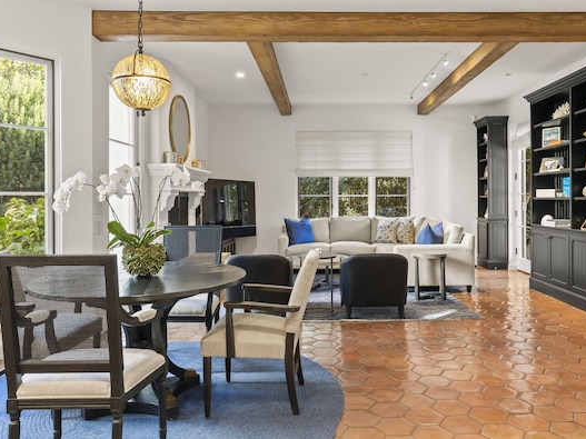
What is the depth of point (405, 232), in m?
8.047
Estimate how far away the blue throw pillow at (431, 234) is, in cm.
688.7
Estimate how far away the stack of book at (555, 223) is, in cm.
603.9
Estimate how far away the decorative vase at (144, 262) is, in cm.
295.3
